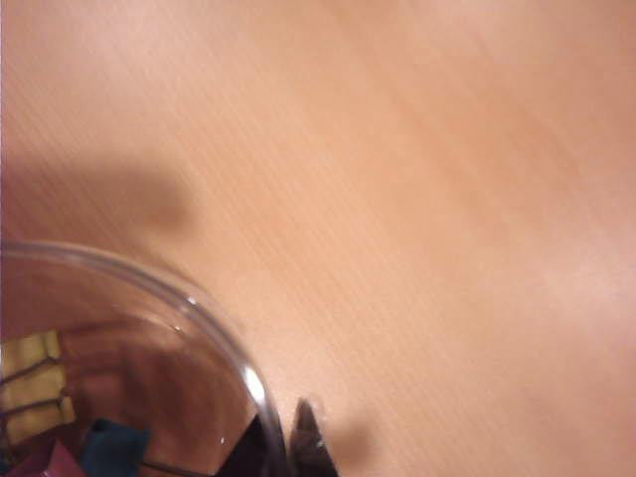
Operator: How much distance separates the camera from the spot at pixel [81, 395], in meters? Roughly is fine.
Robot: 0.14
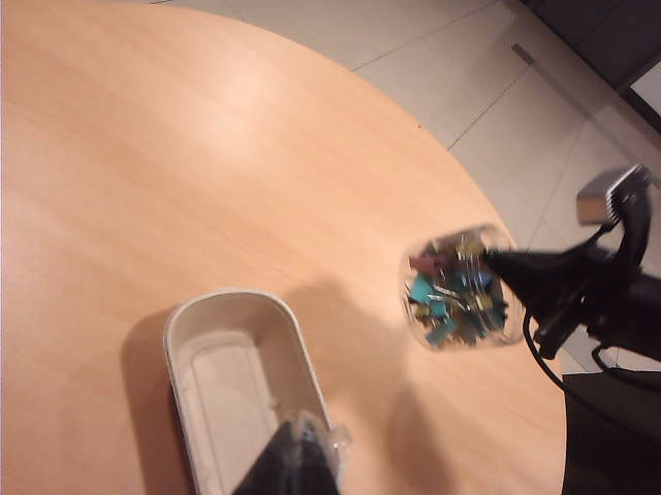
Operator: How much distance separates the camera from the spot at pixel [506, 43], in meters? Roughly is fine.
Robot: 3.41
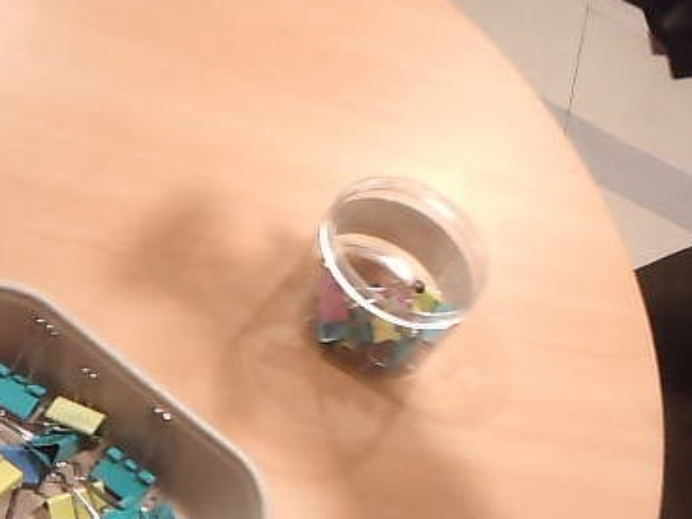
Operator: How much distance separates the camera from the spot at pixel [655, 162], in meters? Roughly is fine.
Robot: 1.98
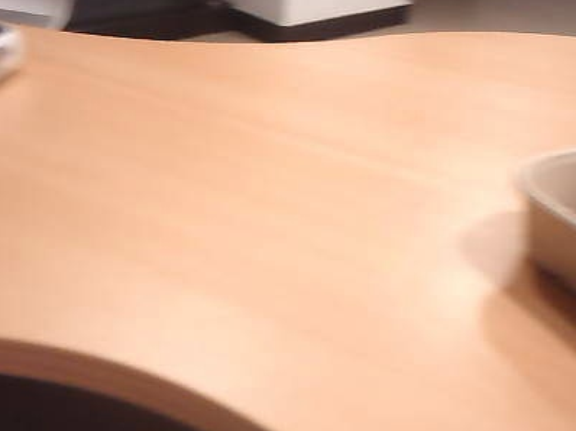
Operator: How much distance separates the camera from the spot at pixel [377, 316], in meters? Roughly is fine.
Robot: 0.34
